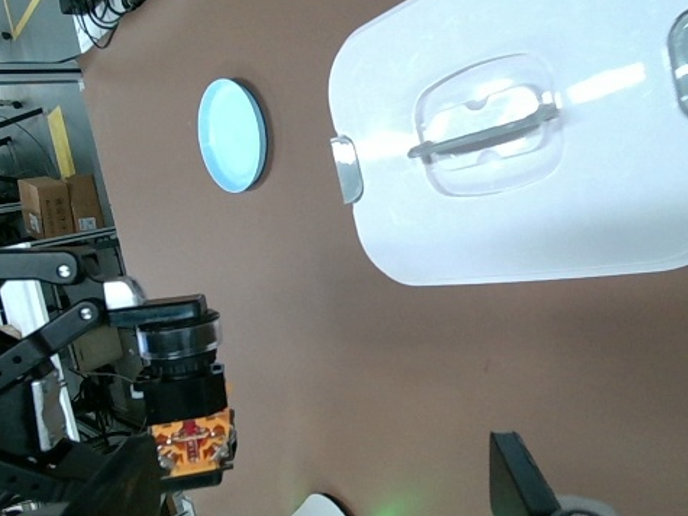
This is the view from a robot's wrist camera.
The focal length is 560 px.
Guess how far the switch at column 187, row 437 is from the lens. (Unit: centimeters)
24

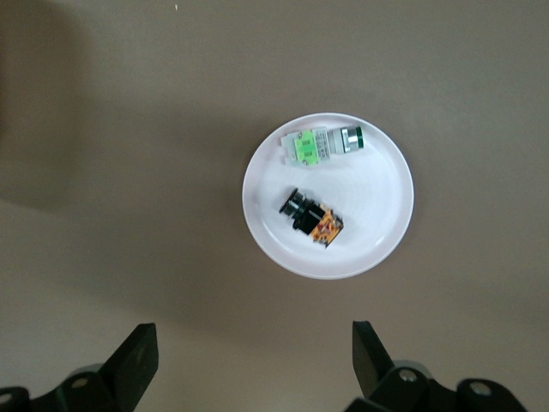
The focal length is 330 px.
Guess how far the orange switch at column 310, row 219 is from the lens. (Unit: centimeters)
35

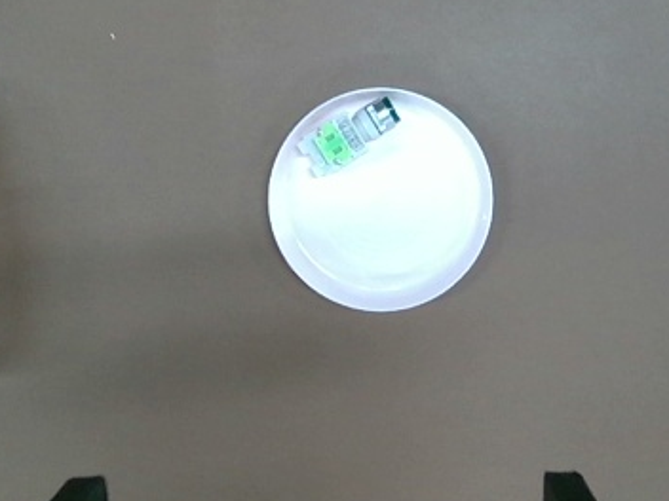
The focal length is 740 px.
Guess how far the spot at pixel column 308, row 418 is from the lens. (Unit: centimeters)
65

